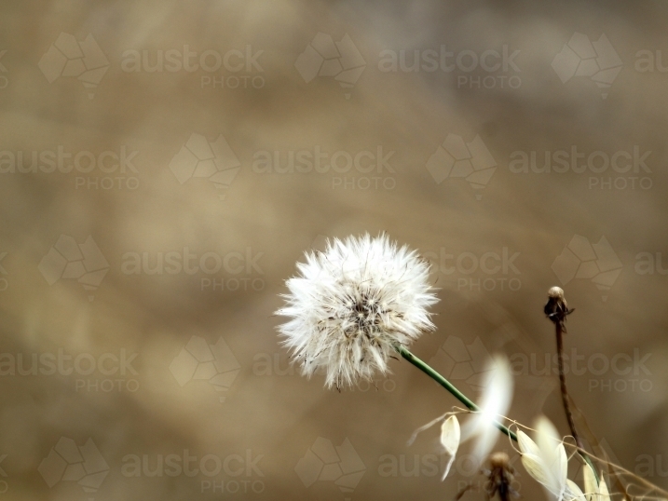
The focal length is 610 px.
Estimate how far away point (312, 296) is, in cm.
15.7
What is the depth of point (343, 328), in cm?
15.2
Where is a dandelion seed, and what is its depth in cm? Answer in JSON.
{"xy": [355, 307], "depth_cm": 15.4}
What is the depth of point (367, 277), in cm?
15.7
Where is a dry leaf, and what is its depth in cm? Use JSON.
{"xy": [491, 408], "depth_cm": 13.1}
